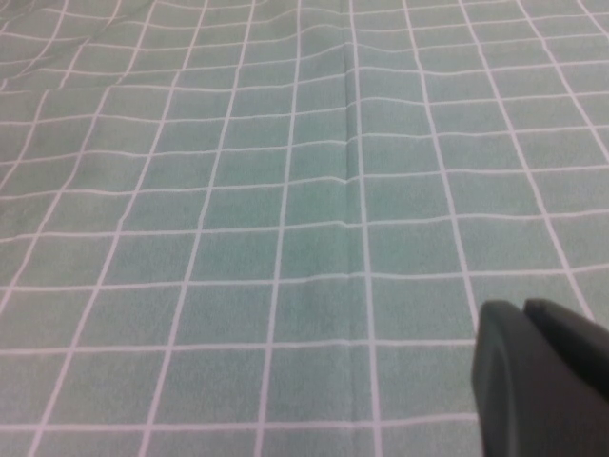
pixel (394,333) further than 10 centimetres from cam
[a] No
[b] Yes
Answer:
b
how far pixel (267,193) from pixel (559,355)
[a] 9.4 centimetres
[b] 5.6 centimetres
[c] 26.8 centimetres
[d] 15.9 centimetres
Answer:
c
Say the depth of pixel (461,20).
[a] 48.4 centimetres
[b] 70.0 centimetres
Answer:
a
I need to know which is nearer the camera, pixel (559,355) or pixel (267,193).
[a] pixel (559,355)
[b] pixel (267,193)
Answer:
a
How distant is pixel (149,163) from pixel (405,59)?
[a] 36.6 centimetres
[b] 21.1 centimetres
Answer:
b
How far from the camera would you say pixel (49,219) is?
[a] 68.6 centimetres
[b] 263.9 centimetres
[c] 35.0 centimetres
[d] 134.5 centimetres
Answer:
c
Which sits closer to the camera, pixel (149,163) or pixel (405,59), in this frame?
[a] pixel (149,163)
[b] pixel (405,59)
Answer:
a
What is the direct line distance between pixel (49,219) and pixel (461,20)?
[a] 35.9 centimetres
[b] 66.1 centimetres
Answer:
a
